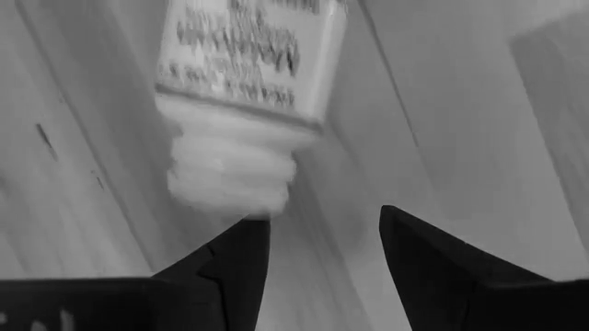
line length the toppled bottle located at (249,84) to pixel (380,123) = 5.8 centimetres.
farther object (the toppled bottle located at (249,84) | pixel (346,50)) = Pixel (346,50).
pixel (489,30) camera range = 10.7 centimetres.
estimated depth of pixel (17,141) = 12.3 centimetres.
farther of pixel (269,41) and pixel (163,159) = Pixel (163,159).
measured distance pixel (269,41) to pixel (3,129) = 12.7 centimetres.
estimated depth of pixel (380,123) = 11.3 centimetres.
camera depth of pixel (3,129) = 12.3 centimetres.
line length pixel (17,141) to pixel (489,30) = 19.1 centimetres.
